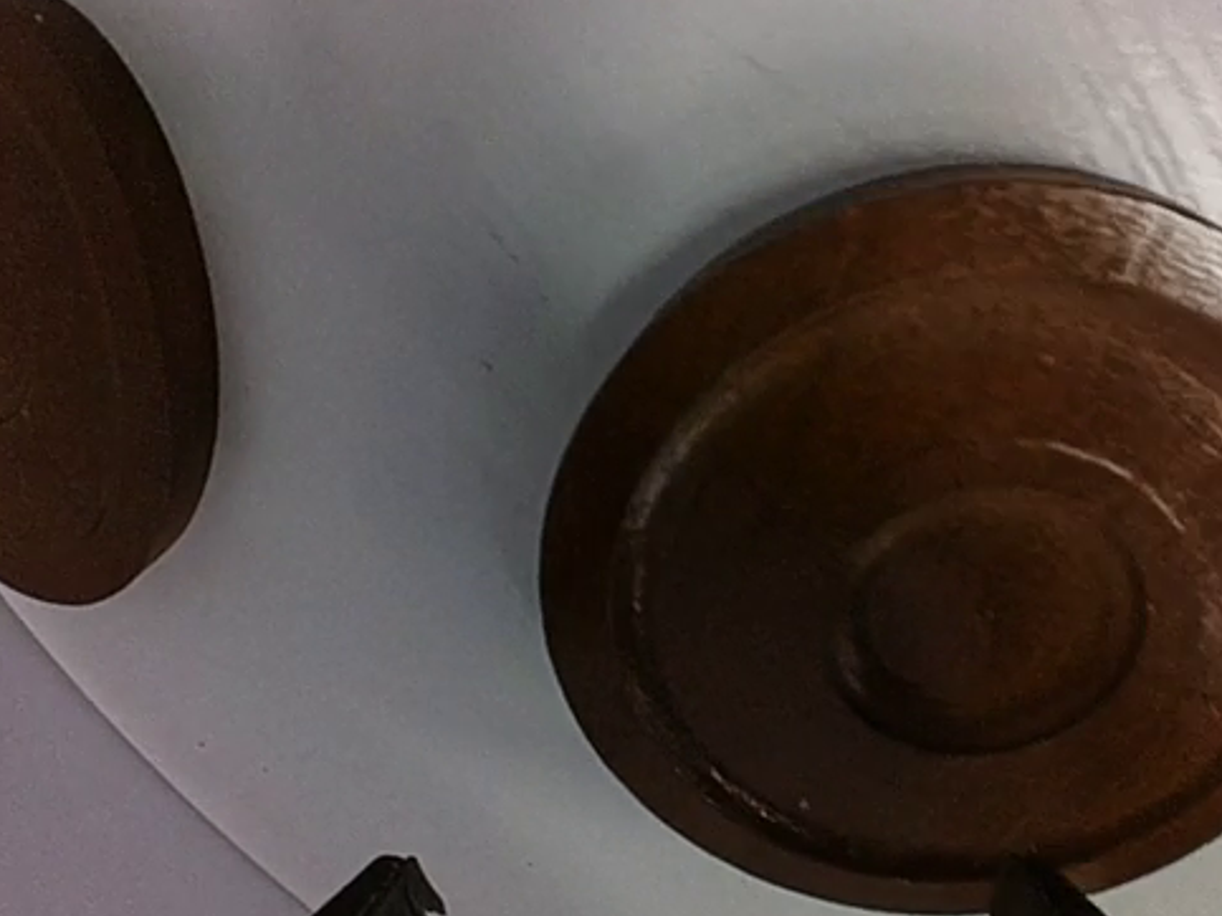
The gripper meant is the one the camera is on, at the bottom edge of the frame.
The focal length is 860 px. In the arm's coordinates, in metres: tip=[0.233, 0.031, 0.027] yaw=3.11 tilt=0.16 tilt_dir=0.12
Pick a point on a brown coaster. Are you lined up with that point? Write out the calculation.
Brown coaster: pixel (74, 352)
Spot straight below the gripper: (742, 767)
Gap right in the image ≈ -0.101 m
Gap up in the image ≈ 0.058 m
Image right, in the arm's axes = (cos(yaw), sin(yaw)) = (cos(3.11), sin(3.11)) = (-1.000, 0.032)
Image up, in the arm's axes = (-sin(yaw), cos(yaw)) = (-0.032, -1.000)
Move = gap right × image right + gap up × image up = -0.101 × (-1.000, 0.032) + 0.058 × (-0.032, -1.000) = (0.099, -0.061) m
Goal = tip + move = (0.233, 0.031) + (0.099, -0.061) = (0.332, -0.030) m
Distance to move = √(0.099² + (-0.061)²) = 0.116 m
Lined up (within 0.02 m)? 0.116 ≥ 0.02, so no
